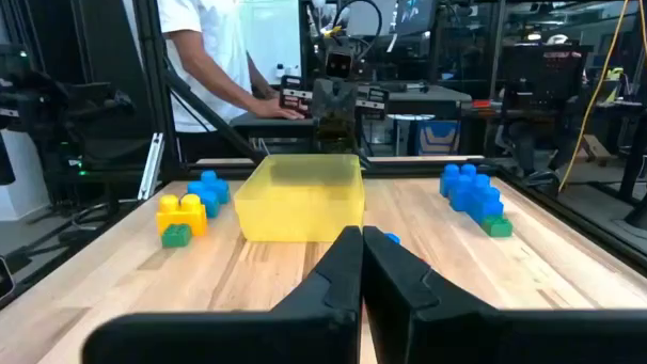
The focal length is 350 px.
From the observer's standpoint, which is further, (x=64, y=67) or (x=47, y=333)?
(x=64, y=67)

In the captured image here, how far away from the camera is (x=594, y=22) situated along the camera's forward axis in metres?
3.360

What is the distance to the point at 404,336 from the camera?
0.062 metres

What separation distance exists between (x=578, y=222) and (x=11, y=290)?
2.467 feet

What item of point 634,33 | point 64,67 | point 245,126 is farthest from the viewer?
point 634,33

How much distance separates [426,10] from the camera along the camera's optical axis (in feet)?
3.578

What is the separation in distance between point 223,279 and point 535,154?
2655mm

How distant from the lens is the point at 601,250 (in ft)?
1.518

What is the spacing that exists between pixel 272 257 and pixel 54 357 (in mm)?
237

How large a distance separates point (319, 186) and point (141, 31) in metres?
0.463

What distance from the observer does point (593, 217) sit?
2595 millimetres

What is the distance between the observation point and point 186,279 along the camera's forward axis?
0.423 meters

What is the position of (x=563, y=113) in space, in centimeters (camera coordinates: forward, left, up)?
(222.2, -157.6, 45.0)

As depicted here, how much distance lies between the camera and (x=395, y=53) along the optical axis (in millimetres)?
1505

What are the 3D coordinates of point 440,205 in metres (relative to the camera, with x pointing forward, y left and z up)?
(0.624, -0.212, -0.043)

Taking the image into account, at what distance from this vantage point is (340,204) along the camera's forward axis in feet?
1.567

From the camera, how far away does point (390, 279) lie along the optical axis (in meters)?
0.070

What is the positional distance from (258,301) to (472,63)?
381.5 cm

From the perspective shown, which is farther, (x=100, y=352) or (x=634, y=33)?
(x=634, y=33)

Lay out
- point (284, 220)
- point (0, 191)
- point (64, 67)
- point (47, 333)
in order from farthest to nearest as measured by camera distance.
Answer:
point (0, 191), point (64, 67), point (284, 220), point (47, 333)

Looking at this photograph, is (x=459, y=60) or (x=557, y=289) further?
(x=459, y=60)

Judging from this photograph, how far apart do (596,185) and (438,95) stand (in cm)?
305.4

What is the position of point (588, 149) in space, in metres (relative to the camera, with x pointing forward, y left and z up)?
(3.701, -2.913, 0.352)
